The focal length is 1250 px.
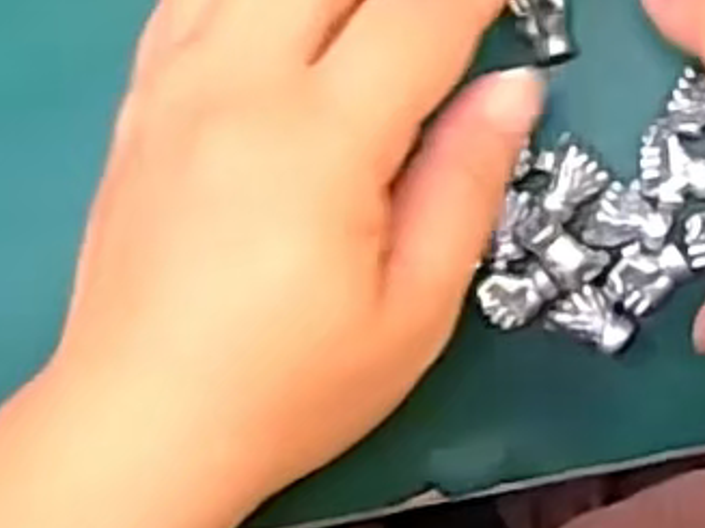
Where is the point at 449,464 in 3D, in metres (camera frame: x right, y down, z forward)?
(0.022, 0.046, 0.288)

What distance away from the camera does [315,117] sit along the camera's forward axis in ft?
0.723

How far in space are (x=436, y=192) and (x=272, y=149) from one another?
37mm

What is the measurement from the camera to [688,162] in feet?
0.870

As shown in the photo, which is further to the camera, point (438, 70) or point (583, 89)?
point (583, 89)

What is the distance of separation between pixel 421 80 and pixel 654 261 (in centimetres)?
7.2

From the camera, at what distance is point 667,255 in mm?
267

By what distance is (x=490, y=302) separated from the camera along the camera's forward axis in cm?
27.5

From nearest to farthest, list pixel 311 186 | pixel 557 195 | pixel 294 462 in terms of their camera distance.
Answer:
pixel 311 186 → pixel 294 462 → pixel 557 195

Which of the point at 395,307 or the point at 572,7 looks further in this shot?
the point at 572,7

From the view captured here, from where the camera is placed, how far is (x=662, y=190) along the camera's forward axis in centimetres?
26.6

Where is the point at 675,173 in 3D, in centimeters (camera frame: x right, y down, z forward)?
(7.0, -1.9, 26.5)

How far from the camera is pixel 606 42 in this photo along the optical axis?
27.6 centimetres

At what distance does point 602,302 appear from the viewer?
0.890ft

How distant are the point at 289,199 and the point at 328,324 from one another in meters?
0.026

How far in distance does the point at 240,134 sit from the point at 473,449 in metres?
0.102

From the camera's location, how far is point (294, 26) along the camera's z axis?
23.1cm

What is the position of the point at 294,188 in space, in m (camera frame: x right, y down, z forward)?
(-0.010, -0.013, 0.219)

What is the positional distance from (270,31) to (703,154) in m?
0.100

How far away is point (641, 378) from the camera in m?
0.279

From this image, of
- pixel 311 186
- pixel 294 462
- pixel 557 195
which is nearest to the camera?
pixel 311 186

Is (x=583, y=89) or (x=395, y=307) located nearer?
(x=395, y=307)

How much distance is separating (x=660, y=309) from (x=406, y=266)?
71mm
